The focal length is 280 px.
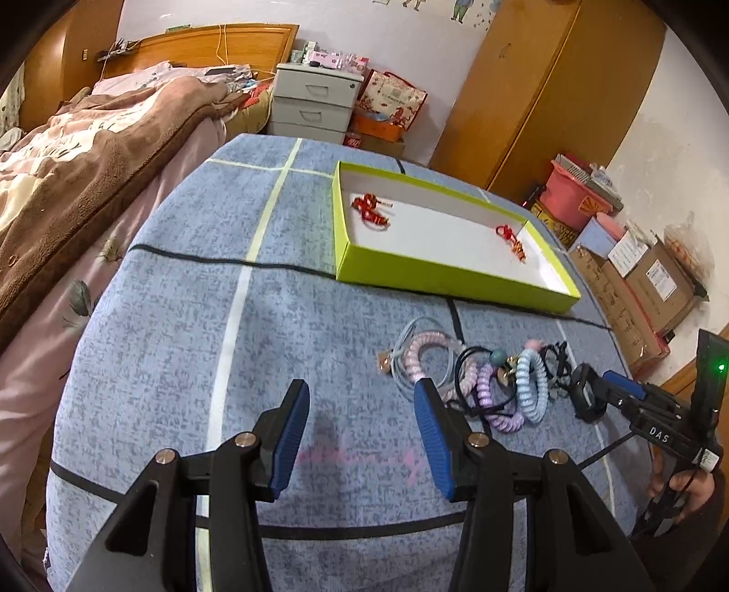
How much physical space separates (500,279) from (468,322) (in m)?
0.045

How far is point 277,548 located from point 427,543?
0.239ft

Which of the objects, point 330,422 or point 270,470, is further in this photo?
point 330,422

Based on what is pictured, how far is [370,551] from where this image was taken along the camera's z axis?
0.096 m

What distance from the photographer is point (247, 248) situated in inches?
7.61

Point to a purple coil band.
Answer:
(485, 397)

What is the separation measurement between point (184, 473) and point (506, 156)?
1.262m

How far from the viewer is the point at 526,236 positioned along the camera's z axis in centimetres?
33.9

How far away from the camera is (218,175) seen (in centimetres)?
24.6

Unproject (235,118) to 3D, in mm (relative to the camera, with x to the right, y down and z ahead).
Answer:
(-453, -710, 762)

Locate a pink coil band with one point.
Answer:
(421,348)

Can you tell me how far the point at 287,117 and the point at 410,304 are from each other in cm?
130.2

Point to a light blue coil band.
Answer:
(531, 387)

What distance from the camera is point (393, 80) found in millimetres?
1129

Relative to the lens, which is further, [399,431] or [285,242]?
[285,242]

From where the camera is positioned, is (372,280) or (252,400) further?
(372,280)

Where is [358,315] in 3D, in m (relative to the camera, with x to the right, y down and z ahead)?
(-0.001, 0.001, 0.185)

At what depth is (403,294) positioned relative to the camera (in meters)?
0.209

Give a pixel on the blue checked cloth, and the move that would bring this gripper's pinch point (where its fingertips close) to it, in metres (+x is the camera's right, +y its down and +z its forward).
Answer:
(182, 283), offset (-0.115, -0.055, 0.024)

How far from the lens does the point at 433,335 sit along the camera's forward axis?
0.185 metres

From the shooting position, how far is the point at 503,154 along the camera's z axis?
35.53 inches
